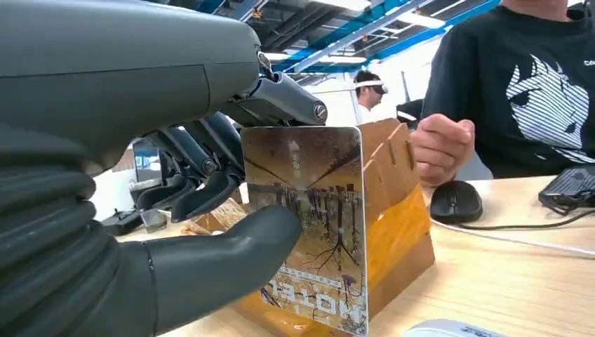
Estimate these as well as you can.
real distance the point at (567, 98) to the point at (571, 152)	10.4 centimeters
measured depth of the point at (520, 88)	59.7 centimeters
the point at (472, 104) / the point at (485, 175) distance	16.5 centimeters
the point at (571, 152) range from camera	55.3 centimeters
camera depth of the point at (544, 31)	60.5 centimeters
camera depth of the point at (485, 175)	67.8 centimeters
viewer distance to the point at (567, 98)	56.7 centimeters
